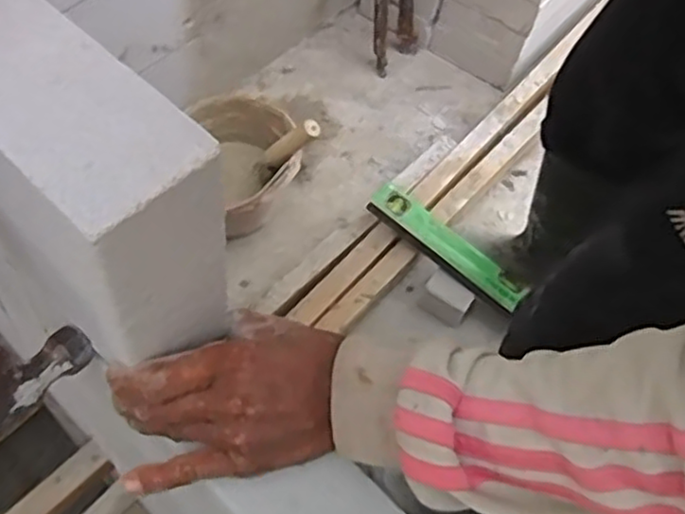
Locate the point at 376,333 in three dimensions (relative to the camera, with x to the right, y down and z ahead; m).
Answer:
(0.049, 0.123, 1.190)

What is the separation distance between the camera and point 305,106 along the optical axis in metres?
1.47

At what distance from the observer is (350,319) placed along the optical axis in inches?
45.04

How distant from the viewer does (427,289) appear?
48.31 inches

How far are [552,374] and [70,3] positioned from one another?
0.87m

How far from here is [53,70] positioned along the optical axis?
0.32 metres

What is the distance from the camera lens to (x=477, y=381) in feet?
1.23

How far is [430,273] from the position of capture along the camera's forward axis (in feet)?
4.10

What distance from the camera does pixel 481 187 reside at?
1326 millimetres

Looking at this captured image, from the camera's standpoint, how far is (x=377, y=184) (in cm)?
136.5

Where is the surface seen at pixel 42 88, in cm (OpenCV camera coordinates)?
(-14.5, -8.2, 31.4)

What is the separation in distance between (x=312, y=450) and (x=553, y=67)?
122.7 cm

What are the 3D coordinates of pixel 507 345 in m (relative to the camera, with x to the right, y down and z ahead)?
(0.154, 0.081, 0.701)

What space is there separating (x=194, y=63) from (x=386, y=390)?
103.3 cm

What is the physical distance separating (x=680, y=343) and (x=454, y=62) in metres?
1.33

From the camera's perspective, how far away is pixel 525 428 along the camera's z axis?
0.35m
